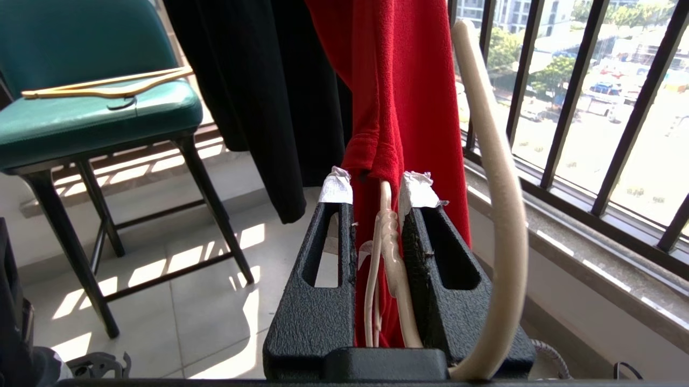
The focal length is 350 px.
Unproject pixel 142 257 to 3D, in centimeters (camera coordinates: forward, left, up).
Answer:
(121.7, 71.7, -21.2)

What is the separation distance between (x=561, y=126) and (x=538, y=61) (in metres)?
0.164

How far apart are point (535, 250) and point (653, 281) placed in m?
0.211

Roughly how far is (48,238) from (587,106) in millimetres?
1675

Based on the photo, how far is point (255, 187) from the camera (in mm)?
1345

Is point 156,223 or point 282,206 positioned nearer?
point 282,206

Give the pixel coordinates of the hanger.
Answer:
[389,253]

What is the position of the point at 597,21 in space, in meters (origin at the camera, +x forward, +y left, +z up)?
(0.649, -0.474, 0.332)

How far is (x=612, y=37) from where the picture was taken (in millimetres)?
646

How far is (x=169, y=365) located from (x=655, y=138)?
3.895 ft

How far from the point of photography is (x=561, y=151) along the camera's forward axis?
0.782m

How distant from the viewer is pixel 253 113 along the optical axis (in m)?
0.431

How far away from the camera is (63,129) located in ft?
2.389

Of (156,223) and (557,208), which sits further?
(156,223)

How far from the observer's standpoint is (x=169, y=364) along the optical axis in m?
0.895

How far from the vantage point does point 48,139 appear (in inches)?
28.43

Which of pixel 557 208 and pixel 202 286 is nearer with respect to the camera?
pixel 557 208

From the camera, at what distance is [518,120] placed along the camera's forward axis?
34.17 inches
